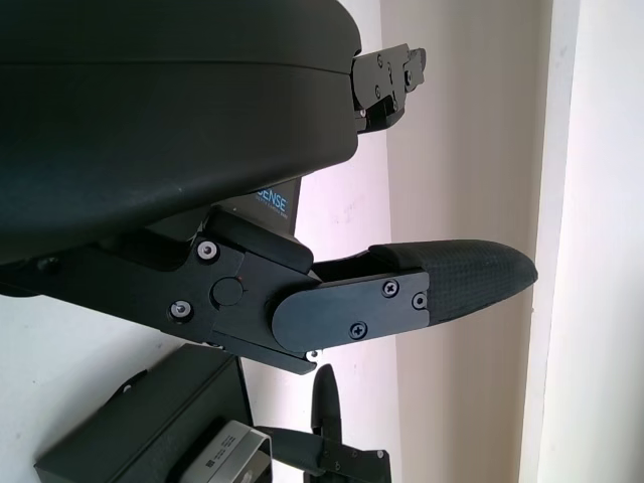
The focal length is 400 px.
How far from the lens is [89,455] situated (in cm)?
12.2

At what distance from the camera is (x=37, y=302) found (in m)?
0.120

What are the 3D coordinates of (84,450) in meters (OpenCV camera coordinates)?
(-0.075, 0.067, 0.124)

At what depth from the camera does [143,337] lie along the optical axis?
0.506ft

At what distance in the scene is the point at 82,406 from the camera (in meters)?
0.134

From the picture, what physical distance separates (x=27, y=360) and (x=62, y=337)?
0.037 ft

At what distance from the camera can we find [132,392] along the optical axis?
143mm

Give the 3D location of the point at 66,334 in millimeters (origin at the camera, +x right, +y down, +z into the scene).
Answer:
(-83, 31, 128)

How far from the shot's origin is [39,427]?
123 millimetres

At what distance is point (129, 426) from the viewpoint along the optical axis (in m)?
0.130

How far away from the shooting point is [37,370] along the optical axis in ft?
0.397

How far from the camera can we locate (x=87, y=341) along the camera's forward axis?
0.134 m

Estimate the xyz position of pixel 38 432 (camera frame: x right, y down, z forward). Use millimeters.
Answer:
(-88, 60, 123)
